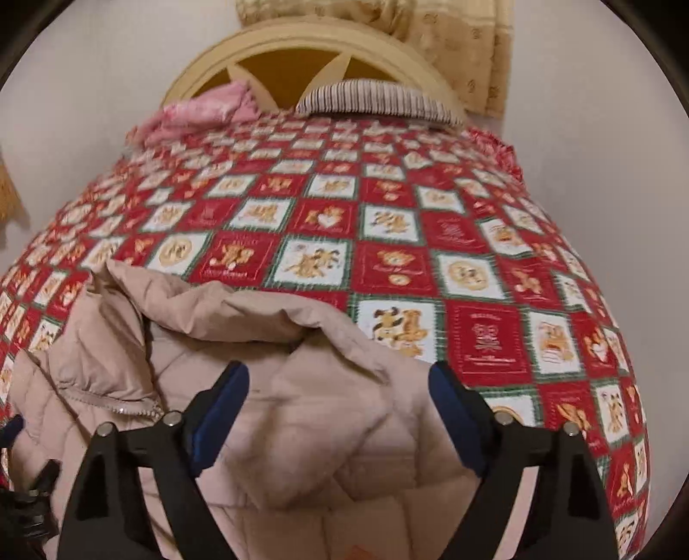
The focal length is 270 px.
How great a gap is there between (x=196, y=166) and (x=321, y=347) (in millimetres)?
592

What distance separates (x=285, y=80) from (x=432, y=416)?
141.6 cm

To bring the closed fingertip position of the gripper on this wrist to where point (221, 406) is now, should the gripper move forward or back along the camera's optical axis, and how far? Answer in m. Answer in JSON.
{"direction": "back", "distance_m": 0.050}

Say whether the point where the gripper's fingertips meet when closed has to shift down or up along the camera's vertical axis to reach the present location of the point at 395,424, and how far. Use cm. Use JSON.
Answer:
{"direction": "down", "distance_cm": 5.0}

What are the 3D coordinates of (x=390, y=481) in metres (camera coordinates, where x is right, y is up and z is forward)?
(0.034, -0.118, 0.133)

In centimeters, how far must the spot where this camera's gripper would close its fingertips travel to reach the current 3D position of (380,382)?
5.7

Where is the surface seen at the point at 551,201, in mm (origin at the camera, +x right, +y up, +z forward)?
(1280, 548, 1113)

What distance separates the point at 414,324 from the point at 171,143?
3.456 ft

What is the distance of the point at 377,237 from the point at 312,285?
0.380 ft

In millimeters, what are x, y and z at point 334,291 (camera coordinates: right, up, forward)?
(-2, 2, 258)

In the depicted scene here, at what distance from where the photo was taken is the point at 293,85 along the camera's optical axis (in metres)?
0.98

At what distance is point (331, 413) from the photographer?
6.08 inches

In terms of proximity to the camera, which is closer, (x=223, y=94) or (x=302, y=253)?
(x=302, y=253)

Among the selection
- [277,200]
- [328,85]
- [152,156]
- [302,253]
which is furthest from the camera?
[328,85]

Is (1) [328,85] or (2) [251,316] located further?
(1) [328,85]

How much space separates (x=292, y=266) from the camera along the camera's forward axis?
0.28 metres

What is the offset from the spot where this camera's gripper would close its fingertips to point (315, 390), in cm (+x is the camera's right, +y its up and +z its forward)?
(-1.5, -2.8, 3.8)

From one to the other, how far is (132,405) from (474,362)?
28.3cm

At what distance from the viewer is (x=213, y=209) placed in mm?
374

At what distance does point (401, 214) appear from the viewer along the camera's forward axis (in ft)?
1.20

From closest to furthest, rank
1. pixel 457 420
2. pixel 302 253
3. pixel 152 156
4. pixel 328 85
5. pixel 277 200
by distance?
pixel 457 420 → pixel 302 253 → pixel 277 200 → pixel 152 156 → pixel 328 85

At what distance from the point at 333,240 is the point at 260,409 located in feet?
0.72

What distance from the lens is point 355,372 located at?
0.579 ft

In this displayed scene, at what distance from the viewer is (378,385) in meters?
0.17

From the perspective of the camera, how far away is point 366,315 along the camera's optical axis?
236mm

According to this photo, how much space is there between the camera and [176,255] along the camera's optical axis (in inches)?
11.68

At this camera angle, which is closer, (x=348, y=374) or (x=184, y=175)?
(x=348, y=374)
